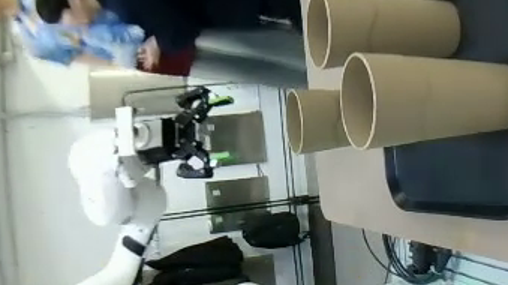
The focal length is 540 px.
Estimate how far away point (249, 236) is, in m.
3.925
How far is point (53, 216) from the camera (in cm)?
380.2
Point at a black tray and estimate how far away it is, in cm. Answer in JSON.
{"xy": [478, 174], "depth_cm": 58.2}
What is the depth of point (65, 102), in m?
3.804
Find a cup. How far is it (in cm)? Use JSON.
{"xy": [349, 23], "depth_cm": 51.4}
